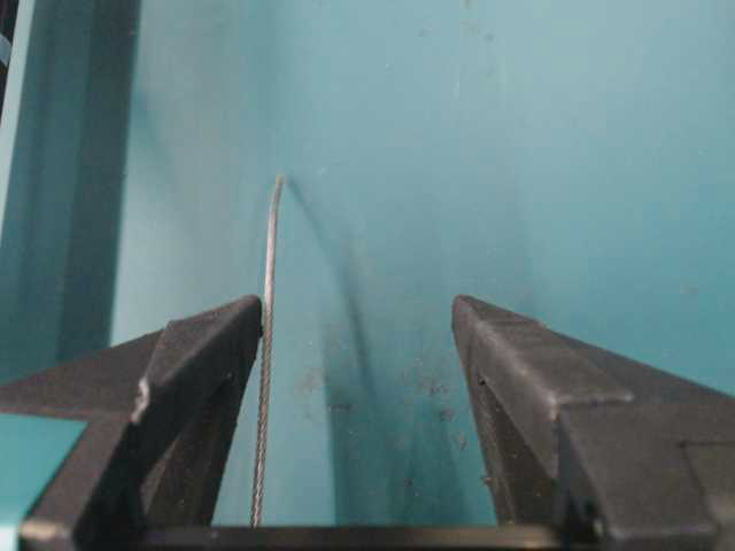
sensor-to-point at (690, 218) distance (inches):
8.0
the point at (399, 57) distance to camera (inches):
8.8
the point at (380, 425) camera depth (inches):
7.5
est. distance the point at (459, 365) to the point at (170, 75) (inches):
4.8
